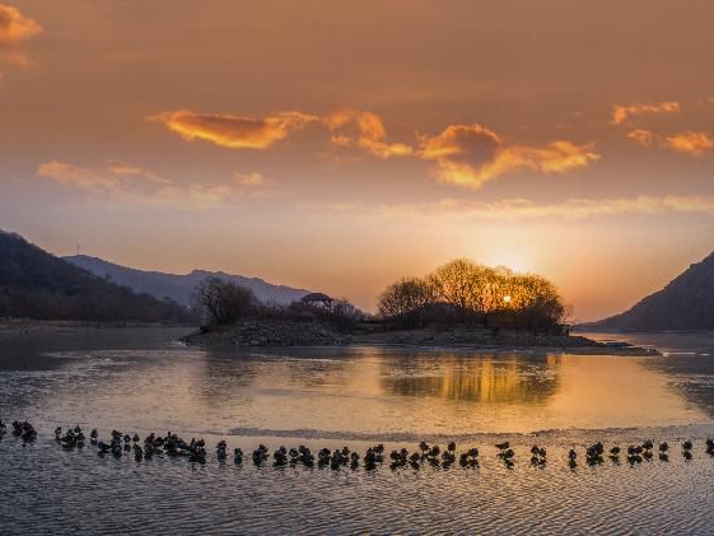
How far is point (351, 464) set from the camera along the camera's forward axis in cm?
2972

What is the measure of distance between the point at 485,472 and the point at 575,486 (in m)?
3.28

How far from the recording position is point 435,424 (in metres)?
41.0

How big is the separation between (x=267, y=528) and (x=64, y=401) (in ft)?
100

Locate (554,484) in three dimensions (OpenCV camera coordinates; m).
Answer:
(6.67, 7.32, 27.38)

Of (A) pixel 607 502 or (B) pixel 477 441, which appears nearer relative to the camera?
(A) pixel 607 502

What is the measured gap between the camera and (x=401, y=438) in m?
36.2

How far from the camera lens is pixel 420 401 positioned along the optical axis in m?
51.7

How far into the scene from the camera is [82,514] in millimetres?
22703

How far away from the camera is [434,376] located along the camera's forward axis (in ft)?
245

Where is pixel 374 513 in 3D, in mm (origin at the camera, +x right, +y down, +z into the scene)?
(512, 7062, 23308)

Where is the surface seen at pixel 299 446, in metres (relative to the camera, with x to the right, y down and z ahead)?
(-2.25, 7.01, 31.89)

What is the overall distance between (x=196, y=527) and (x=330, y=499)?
4.71 meters

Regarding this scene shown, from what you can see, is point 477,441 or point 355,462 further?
point 477,441

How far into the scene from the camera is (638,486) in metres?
27.4

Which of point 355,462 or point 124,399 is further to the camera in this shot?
point 124,399

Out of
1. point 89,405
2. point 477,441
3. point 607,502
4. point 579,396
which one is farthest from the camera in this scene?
point 579,396

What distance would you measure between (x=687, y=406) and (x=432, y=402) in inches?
628

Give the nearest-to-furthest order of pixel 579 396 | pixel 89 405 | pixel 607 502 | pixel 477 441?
pixel 607 502
pixel 477 441
pixel 89 405
pixel 579 396

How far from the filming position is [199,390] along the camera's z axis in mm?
56161

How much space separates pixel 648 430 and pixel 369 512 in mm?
21502

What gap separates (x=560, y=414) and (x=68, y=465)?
27771 millimetres

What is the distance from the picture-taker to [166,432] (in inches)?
1454
